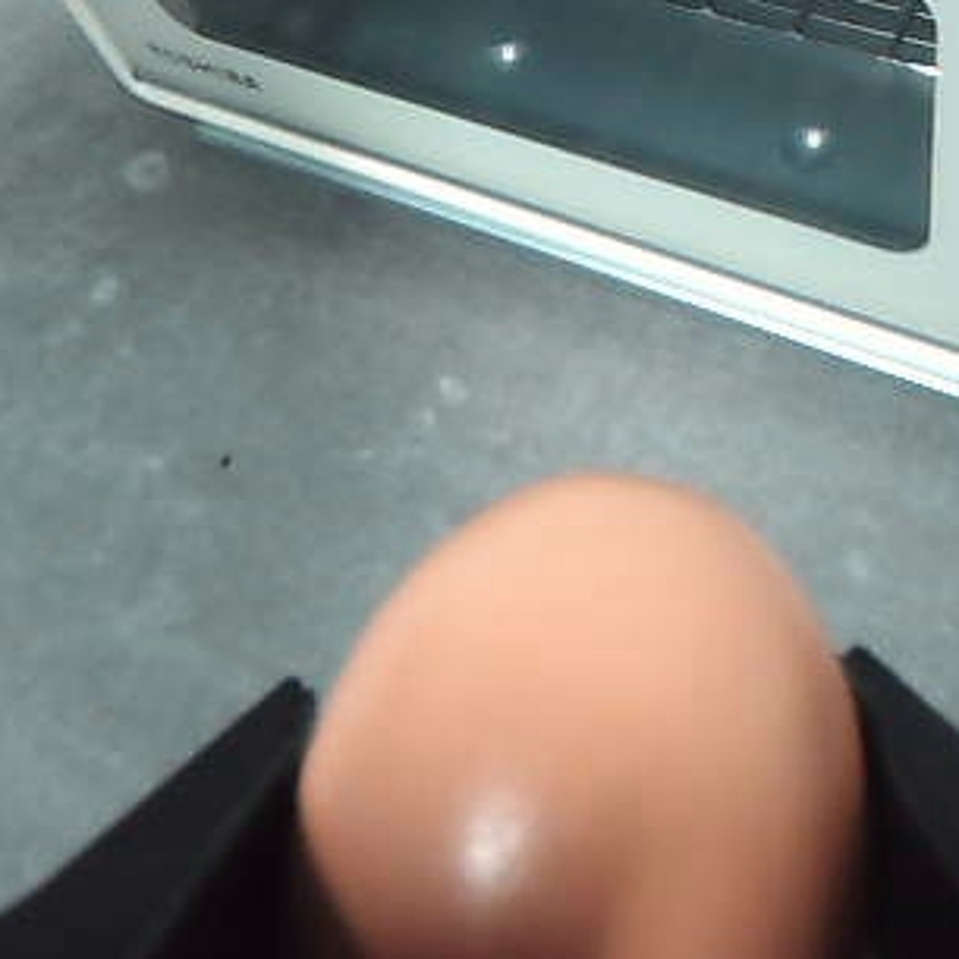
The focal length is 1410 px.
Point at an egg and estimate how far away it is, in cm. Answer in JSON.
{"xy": [580, 790], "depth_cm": 8.5}
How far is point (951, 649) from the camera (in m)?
0.344
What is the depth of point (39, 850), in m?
0.364
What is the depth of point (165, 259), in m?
0.451
